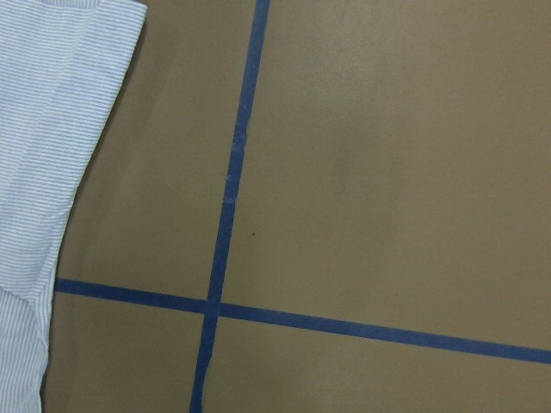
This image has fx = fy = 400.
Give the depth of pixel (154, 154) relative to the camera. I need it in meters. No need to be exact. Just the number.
0.28
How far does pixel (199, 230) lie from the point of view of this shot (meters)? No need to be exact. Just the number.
0.28
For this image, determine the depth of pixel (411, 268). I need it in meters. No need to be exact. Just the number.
0.29
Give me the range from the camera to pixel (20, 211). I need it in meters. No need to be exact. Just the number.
0.27
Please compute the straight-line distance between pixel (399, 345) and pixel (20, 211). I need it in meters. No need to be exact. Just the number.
0.28
